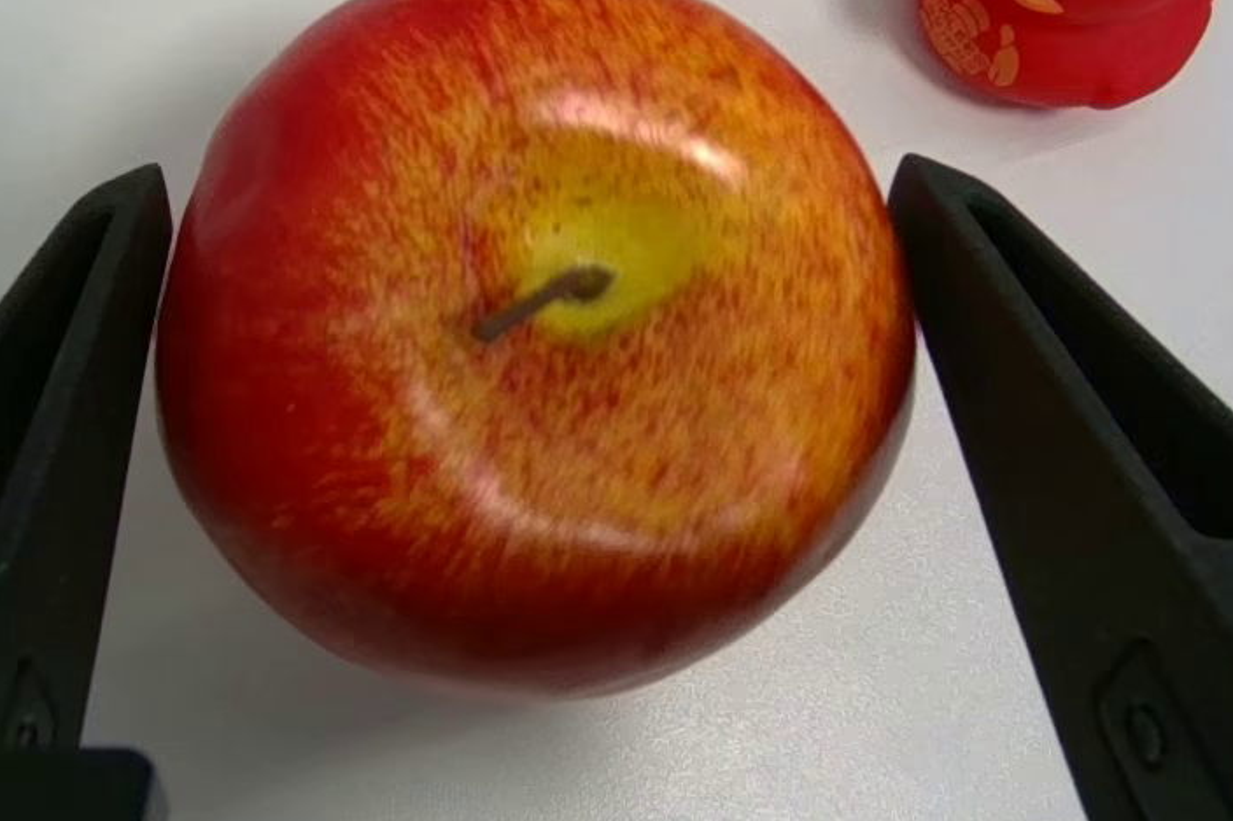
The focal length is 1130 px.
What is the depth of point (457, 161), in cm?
9.2
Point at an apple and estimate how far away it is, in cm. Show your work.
Pixel: (535, 317)
Opposite edges: (179, 240), (903, 412)
Apparent span = √((903 - 179)² + (412 - 240)²) = 744 px
Actual span ≈ 6.5 cm
Depth = focal length · actual span / apparent span = 1130 · 6.5 / 744 = 9.9 cm
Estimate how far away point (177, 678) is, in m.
0.15
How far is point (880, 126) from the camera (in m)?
0.19
